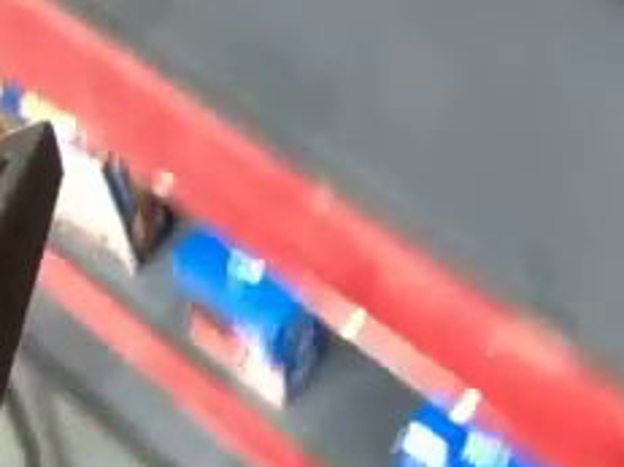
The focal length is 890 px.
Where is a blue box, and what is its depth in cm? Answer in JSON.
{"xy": [257, 333], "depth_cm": 53.4}
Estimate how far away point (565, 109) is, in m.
0.312
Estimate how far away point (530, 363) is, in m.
0.273
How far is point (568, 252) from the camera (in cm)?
28.2
